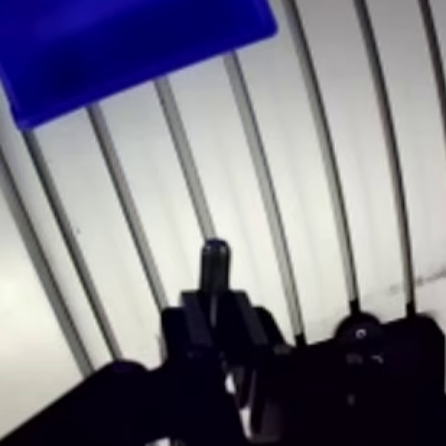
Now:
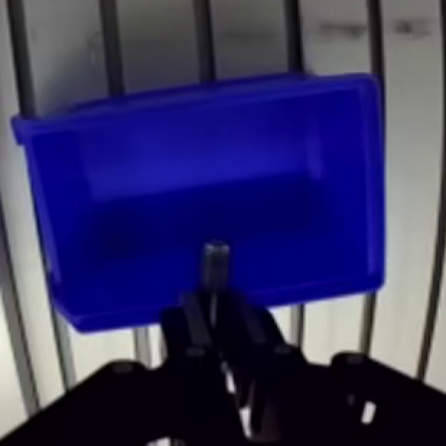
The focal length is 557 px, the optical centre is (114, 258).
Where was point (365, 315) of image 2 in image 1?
[315, 99]
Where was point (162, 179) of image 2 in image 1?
[89, 12]
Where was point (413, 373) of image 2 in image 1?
[385, 151]
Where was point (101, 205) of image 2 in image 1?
[46, 46]
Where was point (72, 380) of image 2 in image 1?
[64, 214]
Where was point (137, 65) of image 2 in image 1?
out of view
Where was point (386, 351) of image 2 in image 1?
[347, 131]
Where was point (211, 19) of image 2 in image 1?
out of view
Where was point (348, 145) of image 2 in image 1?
out of view
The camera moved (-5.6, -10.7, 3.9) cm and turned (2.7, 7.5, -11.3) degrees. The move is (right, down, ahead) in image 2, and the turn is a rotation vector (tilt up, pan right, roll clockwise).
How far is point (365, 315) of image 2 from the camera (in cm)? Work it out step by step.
In image 1: (315, 99)
Lens distortion: too large to triangulate
Depth by eye ≈ 33.9 cm
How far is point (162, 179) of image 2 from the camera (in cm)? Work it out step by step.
In image 1: (89, 12)
Lens distortion: too large to triangulate
Depth by eye ≈ 30.4 cm
